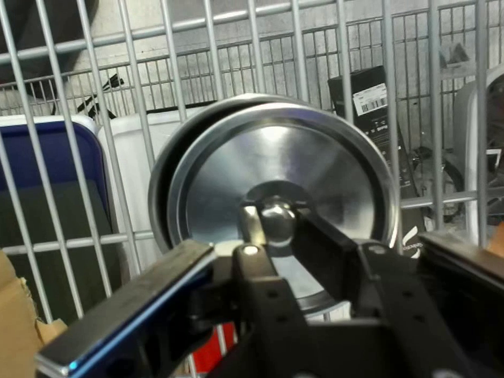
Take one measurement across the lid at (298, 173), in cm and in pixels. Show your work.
Physical size ≈ 9.6 cm
Edge pixels: (174, 173), (389, 174)
Apparent size = √((389 - 174)² + (174 - 173)²) = 215 px
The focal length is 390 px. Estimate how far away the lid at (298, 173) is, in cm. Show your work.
Distance = focal length · physical size / apparent size = 390 · 9.6 / 215 = 17.4 cm
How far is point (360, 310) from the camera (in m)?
0.097
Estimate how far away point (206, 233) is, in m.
0.187
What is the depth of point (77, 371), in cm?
7.8
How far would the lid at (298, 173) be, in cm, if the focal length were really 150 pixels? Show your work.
Distance = focal length · physical size / apparent size = 150 · 9.6 / 215 = 6.7 cm
